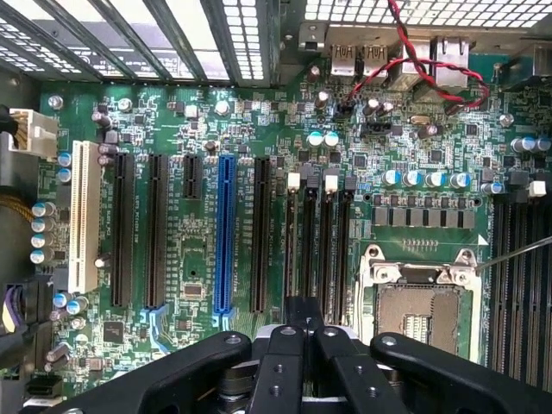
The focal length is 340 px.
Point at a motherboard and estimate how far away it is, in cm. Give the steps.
Location: (210, 203)
Opposite edges: (52, 239), (492, 204)
Apparent size = sqrt((492 - 52)^2 + (239 - 204)^2) = 441 px
Real size ≈ 26.6 cm
Depth = focal length * real size / apparent size = 340 * 26.6 / 441 = 20.5 cm
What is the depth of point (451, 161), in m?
0.203
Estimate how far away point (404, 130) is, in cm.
20.3
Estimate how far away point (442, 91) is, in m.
0.181
